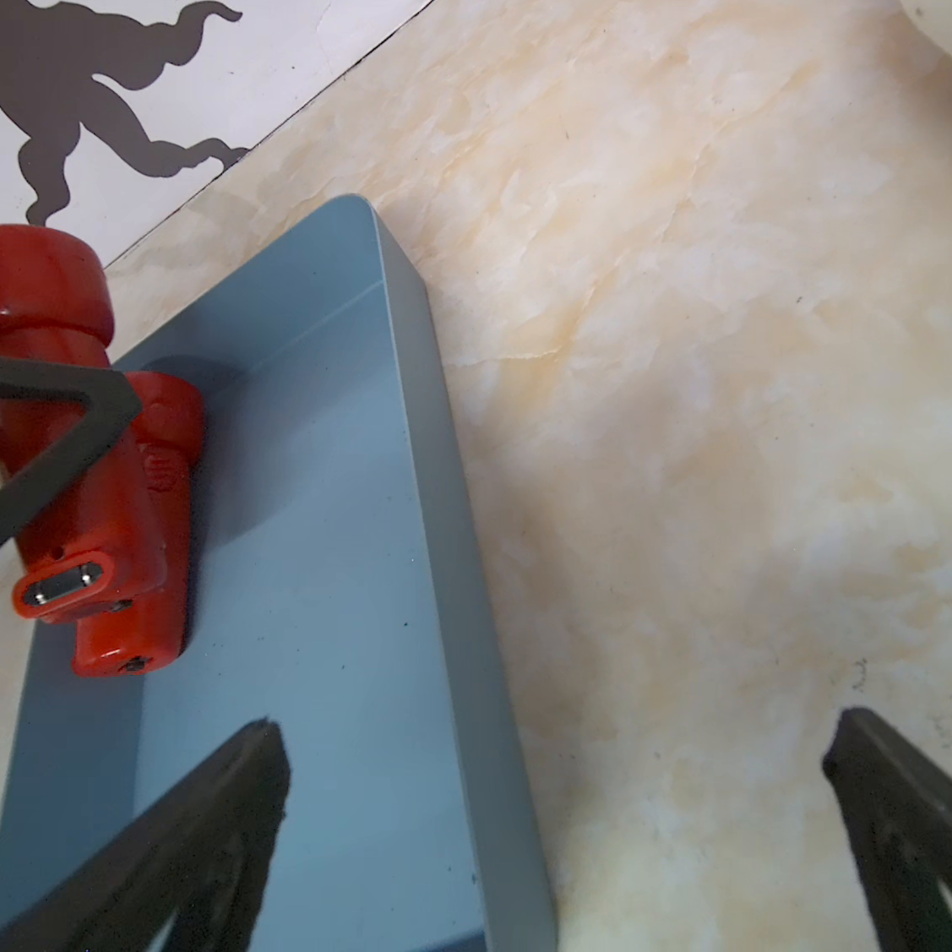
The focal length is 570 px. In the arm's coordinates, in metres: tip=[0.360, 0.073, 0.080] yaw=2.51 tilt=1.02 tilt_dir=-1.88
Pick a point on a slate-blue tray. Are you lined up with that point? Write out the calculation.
Slate-blue tray: pixel (340, 605)
Where the gripper would land if it went straight down: (682, 752)
Error right in the image ≈ -0.125 m
Error up in the image ≈ 0.044 m
Image right, in the arm's axes = (cos(yaw), sin(yaw)) = (cos(2.51), sin(2.51)) = (-0.807, 0.590)
Image up, in the arm's axes = (-sin(yaw), cos(yaw)) = (-0.590, -0.807)
Move = error right * image right + error up * image up = -0.125 * (-0.807, 0.590) + 0.044 * (-0.590, -0.807) = (0.075, -0.109) m
Target = tip + move = (0.360, 0.073) + (0.075, -0.109) = (0.435, -0.036) m
Length of the move = sqrt(0.075^2 + (-0.109)^2) = 0.132 m
Lined up (within 0.02 m)? 0.132 >= 0.02, so no
